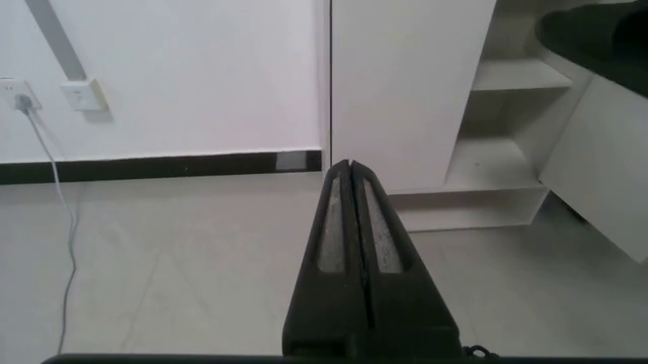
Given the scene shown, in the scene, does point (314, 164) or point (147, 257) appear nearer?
point (147, 257)

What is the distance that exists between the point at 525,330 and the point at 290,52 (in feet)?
2.208

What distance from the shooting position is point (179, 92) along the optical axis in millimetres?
691

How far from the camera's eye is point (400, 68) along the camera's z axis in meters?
0.459

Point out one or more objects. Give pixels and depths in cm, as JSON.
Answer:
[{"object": "cabinet", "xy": [405, 91], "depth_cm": 48.4}]

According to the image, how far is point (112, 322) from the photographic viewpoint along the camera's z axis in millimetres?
561

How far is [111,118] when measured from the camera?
71.3 centimetres

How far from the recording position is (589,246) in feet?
2.251

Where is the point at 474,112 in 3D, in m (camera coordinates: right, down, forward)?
(0.355, -0.174, 0.750)

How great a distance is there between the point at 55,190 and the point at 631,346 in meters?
1.214

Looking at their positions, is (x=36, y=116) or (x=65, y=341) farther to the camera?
(x=36, y=116)

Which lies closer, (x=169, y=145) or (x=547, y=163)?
(x=547, y=163)

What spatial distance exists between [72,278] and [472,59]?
793 mm

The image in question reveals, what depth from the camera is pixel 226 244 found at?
0.679m

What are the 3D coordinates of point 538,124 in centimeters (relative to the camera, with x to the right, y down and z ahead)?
(42.3, -12.3, 62.7)

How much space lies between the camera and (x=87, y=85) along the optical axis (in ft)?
2.121

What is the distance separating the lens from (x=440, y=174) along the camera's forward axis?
23.59 inches

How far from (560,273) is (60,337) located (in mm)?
920
